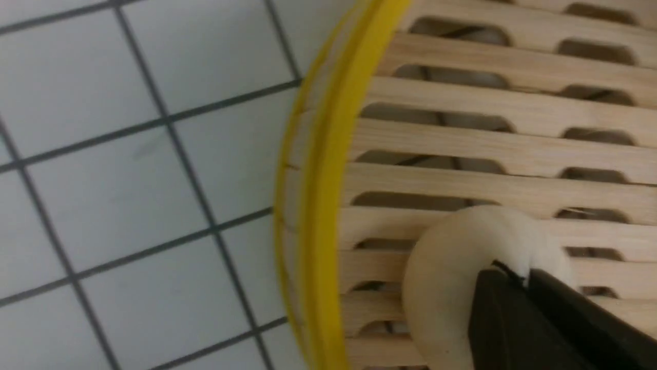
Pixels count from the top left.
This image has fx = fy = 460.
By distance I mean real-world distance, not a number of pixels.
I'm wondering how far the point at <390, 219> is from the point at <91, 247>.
Roughly 0.101 m.
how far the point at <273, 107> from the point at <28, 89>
Roughly 0.078 m.
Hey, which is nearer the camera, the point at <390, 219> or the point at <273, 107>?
The point at <390, 219>.
